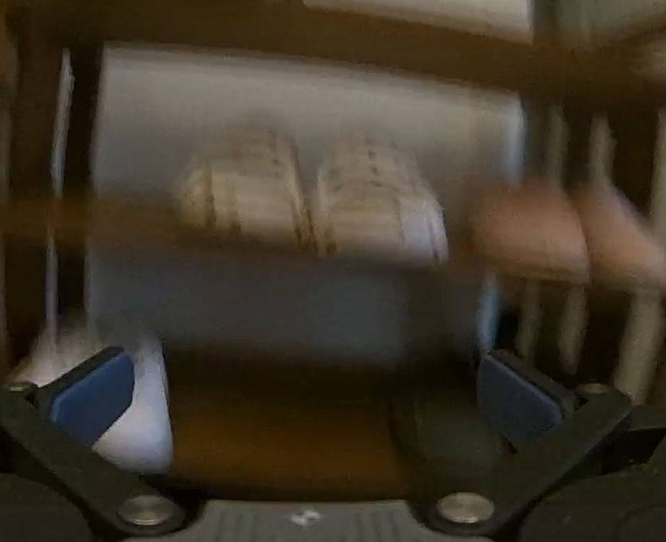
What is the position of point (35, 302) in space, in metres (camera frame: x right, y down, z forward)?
(-0.323, 0.040, 0.530)

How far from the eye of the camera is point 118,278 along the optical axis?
73.1cm

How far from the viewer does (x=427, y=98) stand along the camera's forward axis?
0.711 m

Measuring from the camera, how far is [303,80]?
0.692 metres

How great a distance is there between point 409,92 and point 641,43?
0.322m

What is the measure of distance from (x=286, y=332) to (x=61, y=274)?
0.319 m

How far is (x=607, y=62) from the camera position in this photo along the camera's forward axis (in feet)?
1.373

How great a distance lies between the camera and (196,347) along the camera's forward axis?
2.420 feet

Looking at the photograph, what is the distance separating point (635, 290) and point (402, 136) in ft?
1.261

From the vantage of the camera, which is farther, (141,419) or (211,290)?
(211,290)

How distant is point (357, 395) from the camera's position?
2.120 ft

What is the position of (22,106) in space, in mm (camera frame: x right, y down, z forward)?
(-300, -154, 446)

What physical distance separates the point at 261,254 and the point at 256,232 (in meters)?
0.017

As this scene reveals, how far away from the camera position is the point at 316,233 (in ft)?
1.353

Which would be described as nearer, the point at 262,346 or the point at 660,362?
the point at 660,362

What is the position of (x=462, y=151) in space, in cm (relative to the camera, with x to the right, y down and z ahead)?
(18.2, -16.4, 72.9)

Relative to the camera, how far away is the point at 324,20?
16.07 inches

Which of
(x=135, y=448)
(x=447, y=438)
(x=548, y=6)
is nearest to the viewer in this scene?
(x=135, y=448)

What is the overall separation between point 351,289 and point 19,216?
1.524 ft

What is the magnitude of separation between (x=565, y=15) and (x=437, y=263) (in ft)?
4.909

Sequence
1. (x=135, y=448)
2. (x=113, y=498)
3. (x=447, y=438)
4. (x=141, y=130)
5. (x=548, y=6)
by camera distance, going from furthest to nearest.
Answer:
(x=548, y=6) → (x=141, y=130) → (x=447, y=438) → (x=135, y=448) → (x=113, y=498)

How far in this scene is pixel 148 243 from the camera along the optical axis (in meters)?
0.408

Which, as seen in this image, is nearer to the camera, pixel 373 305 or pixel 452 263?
pixel 452 263
